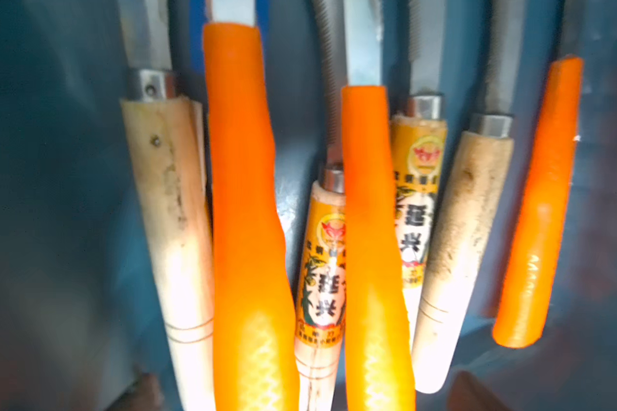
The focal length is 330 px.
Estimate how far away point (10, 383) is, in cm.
7.2
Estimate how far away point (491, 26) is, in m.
0.134
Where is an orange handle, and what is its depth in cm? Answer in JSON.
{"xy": [517, 327], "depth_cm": 18.6}
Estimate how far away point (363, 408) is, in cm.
12.7
